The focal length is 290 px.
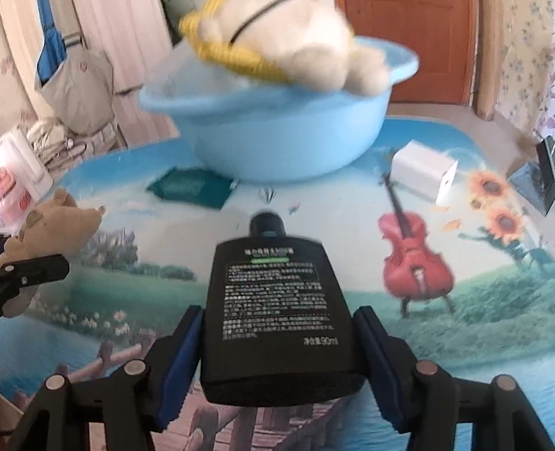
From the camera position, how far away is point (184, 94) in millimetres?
189

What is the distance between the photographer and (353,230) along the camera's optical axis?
0.630 feet

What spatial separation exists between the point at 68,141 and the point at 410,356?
1.124 metres

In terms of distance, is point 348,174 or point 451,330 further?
point 348,174

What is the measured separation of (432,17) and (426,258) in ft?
5.759

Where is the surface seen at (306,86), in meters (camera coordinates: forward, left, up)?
(0.105, -0.011, 0.055)

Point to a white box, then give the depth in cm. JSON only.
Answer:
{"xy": [423, 167], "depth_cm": 19.4}

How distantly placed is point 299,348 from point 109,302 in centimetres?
15.5

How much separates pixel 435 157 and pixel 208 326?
20.2cm

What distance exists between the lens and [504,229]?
0.552 feet

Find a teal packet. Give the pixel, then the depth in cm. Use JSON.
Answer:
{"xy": [190, 186], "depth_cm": 24.5}

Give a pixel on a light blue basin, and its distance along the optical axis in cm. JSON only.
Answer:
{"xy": [284, 137], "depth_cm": 18.8}

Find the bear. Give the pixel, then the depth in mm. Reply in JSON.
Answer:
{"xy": [57, 222], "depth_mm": 158}

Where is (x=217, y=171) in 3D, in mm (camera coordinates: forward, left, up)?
(248, 53, 47)

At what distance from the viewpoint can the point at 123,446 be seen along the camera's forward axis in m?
0.043

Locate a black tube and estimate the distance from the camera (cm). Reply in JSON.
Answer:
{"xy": [274, 293], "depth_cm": 10.2}

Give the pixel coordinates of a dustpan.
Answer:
[546, 177]

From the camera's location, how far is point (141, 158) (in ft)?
1.101

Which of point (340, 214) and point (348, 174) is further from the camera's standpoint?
point (348, 174)

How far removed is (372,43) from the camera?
261 millimetres

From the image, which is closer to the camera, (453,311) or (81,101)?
(453,311)

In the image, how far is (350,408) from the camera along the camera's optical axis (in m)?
0.110

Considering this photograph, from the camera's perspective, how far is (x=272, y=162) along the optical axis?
0.209 metres
